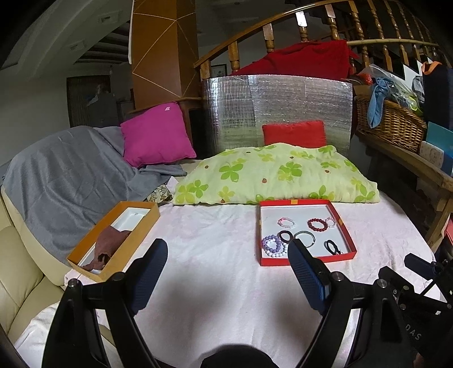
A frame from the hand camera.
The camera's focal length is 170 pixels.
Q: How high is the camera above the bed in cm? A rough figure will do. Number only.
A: 36
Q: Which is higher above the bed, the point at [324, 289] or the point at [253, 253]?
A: point at [324, 289]
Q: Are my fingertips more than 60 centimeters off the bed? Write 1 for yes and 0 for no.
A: 0
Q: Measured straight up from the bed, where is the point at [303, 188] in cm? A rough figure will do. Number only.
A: 7
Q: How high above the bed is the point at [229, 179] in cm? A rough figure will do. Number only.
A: 9
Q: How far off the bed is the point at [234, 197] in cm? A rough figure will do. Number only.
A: 3
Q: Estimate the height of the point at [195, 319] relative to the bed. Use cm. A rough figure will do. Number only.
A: 0
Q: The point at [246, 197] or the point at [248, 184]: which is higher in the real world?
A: point at [248, 184]
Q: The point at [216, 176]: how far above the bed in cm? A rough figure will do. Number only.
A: 9
